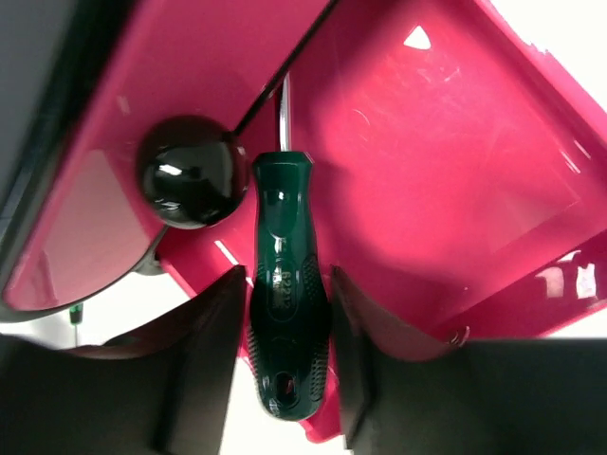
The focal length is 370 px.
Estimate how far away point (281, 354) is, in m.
0.125
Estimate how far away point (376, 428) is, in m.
0.065
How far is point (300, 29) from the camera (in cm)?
10.4
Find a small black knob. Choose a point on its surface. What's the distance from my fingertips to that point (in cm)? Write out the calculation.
Where the fingertips would meet: pixel (288, 274), depth ~ 14.9 cm
Small black knob: pixel (193, 161), depth ~ 9.4 cm
Forward = object depth - fingertip depth = 9.4 - 14.9 = -5.5 cm
Right of the fingertips ~ -2.2 cm
Down from the fingertips ~ -3.5 cm
Straight-line distance = sqrt(forward**2 + right**2 + down**2) = sqrt((-5.5)**2 + (-2.2)**2 + (-3.5)**2) = 6.9 cm
